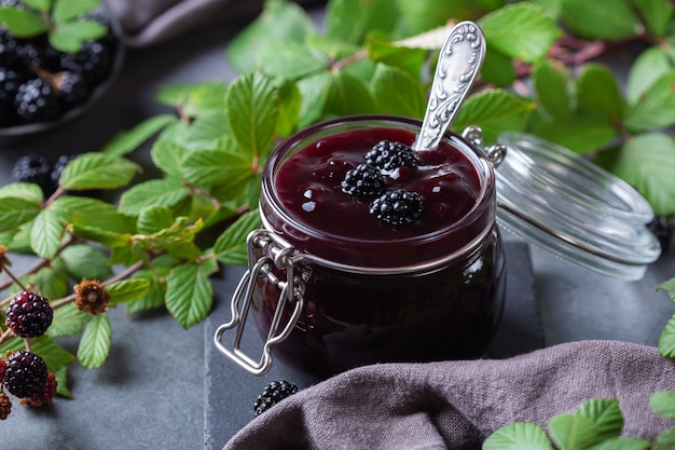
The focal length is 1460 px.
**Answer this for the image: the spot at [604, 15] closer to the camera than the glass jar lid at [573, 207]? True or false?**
false

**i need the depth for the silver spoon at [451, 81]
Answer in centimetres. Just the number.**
60.5

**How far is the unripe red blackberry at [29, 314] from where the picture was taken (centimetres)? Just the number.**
58.8

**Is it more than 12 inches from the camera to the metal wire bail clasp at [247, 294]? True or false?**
true

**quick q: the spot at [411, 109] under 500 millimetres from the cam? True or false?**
false

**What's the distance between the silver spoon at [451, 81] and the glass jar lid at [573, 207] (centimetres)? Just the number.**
8.1

